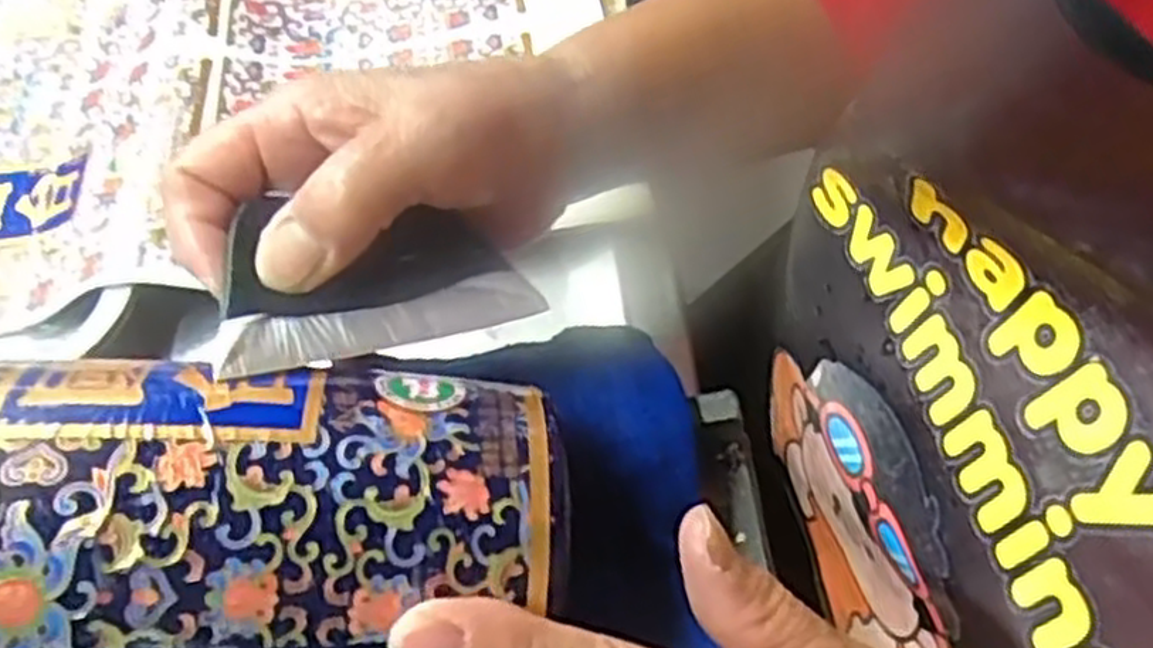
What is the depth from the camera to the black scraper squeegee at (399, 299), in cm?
26.3
